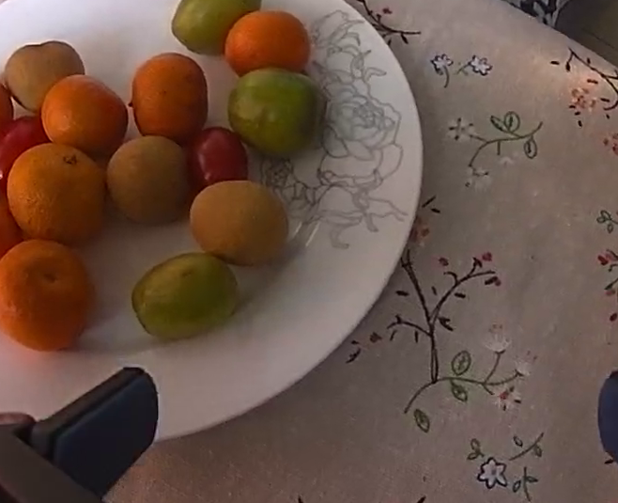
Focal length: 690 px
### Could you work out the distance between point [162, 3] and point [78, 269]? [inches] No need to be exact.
5 inches.

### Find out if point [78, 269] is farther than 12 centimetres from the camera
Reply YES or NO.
YES.

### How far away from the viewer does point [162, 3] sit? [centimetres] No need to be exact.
27 centimetres.

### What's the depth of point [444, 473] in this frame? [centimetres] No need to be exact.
20 centimetres.

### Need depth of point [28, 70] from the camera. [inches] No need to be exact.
9 inches.

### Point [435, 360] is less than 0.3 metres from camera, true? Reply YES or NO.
YES.

